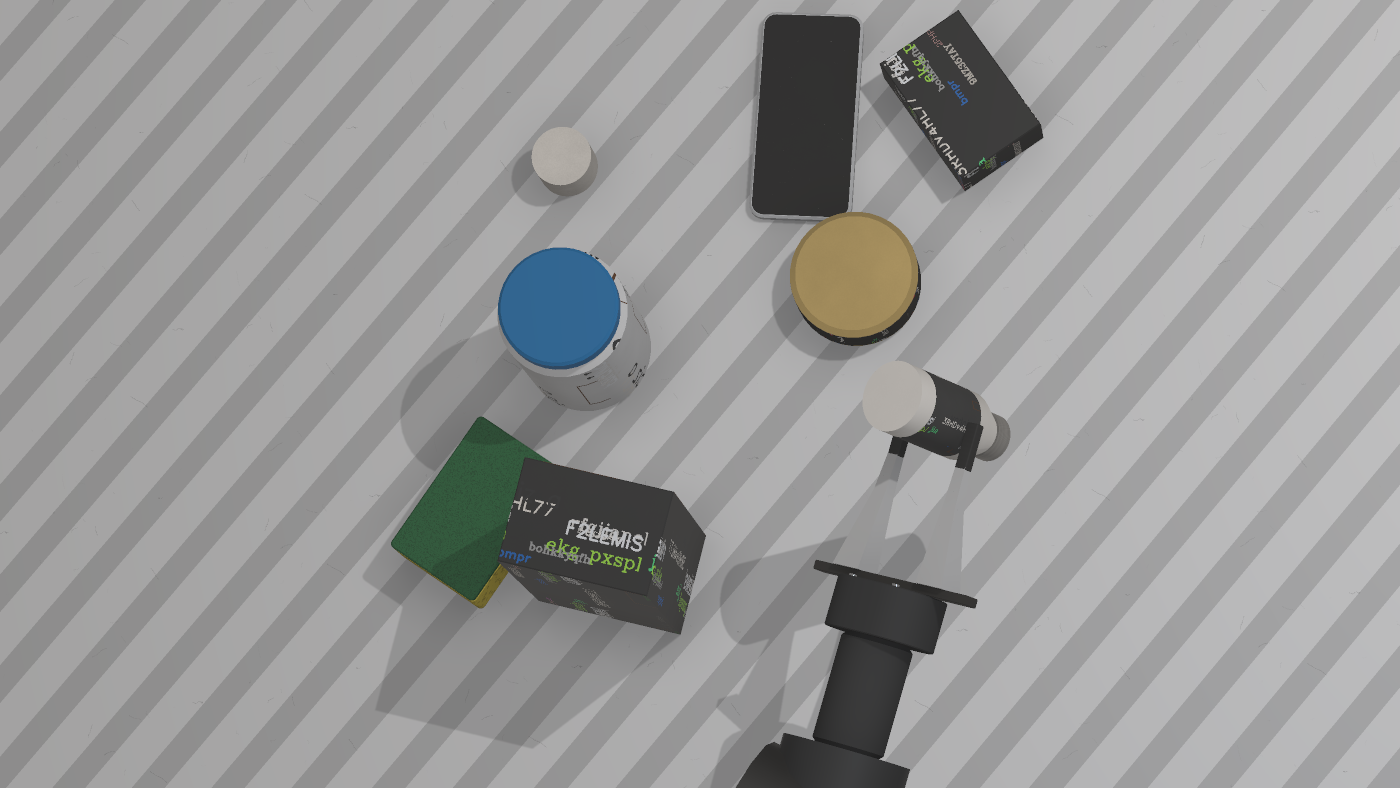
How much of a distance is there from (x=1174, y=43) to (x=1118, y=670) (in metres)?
0.42

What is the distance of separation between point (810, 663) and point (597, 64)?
0.43 m

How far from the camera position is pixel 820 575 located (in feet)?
9.59

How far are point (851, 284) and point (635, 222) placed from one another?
6.37 inches

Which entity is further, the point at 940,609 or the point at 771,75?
the point at 771,75

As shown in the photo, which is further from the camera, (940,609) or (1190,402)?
(1190,402)

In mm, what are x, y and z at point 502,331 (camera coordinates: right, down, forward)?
(-127, -40, 2859)

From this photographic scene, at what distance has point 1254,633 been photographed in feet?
9.46

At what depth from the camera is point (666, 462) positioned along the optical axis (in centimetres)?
295.2

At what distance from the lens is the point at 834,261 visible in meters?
2.93

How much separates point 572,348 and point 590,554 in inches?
5.56

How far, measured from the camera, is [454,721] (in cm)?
293.5

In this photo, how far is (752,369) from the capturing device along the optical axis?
2.96m

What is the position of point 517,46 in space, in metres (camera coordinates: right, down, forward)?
(-0.124, -0.236, 3.022)

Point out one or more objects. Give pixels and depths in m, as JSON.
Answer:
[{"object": "phone", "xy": [806, 116], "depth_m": 2.979}, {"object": "sponge", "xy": [467, 513], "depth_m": 2.920}]

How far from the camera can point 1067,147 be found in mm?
2961

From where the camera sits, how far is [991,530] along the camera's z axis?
2.92m

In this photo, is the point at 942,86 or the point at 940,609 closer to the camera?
the point at 940,609
